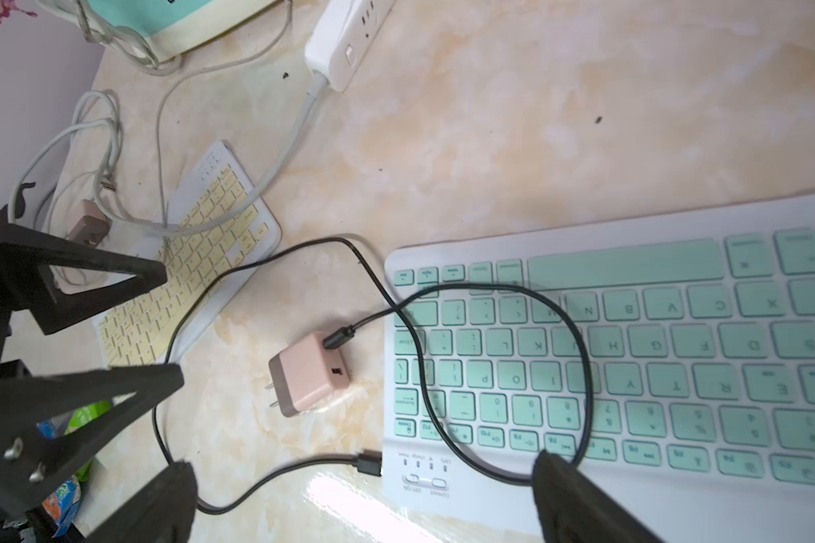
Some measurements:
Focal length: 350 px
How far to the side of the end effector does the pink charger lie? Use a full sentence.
Laterally, the pink charger lies away from the gripper tips by 36 millimeters to the left.

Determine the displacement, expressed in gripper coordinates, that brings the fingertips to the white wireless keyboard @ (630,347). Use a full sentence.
The fingertips will meet the white wireless keyboard @ (630,347) after a gripper-frame move of 137 millimeters to the right, 20 millimeters down and 84 millimeters forward.

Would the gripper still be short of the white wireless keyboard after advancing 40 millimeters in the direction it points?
Yes

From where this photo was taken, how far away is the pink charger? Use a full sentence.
The camera is separated from the pink charger by 232 millimeters.

